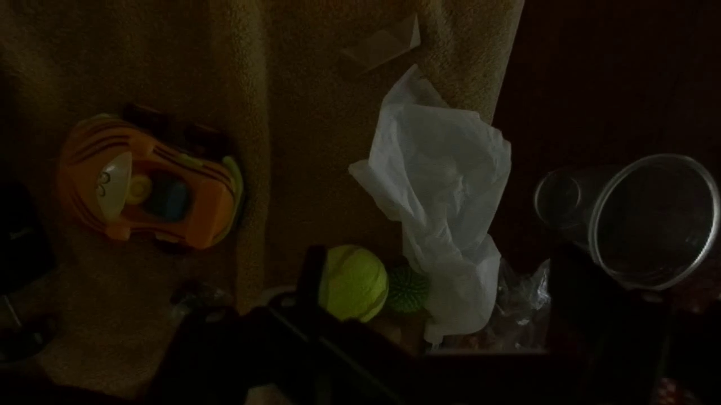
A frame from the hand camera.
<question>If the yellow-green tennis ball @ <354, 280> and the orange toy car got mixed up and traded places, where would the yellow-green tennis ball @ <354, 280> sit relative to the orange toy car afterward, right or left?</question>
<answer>left</answer>
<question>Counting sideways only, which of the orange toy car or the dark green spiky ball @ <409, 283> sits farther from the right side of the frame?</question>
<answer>the orange toy car</answer>
